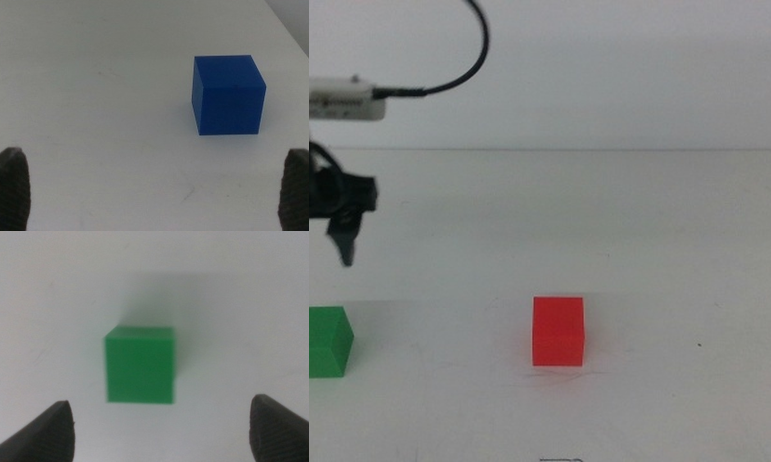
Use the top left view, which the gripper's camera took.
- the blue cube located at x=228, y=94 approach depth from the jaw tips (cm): 21
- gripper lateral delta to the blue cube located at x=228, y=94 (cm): right 7
